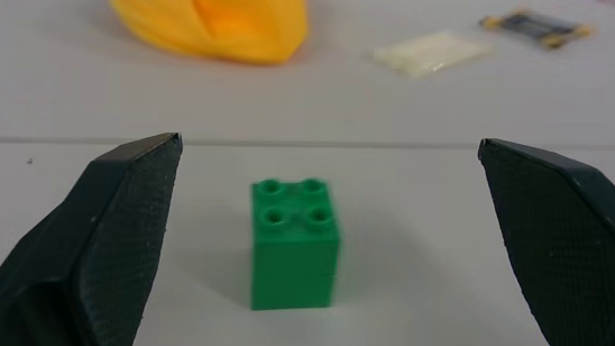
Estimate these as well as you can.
What's your best estimate of how long the cube @ (296, 240) is? Roughly is fine. Tell me briefly.
Probably 47 millimeters.
Find the depth of the cube @ (296, 240). Roughly is fine. Tell me briefly.
About 149 millimeters.
Tell me the width of the cube @ (296, 240) in the real world. Roughly is fine. Tell me briefly.
Roughly 30 millimeters.
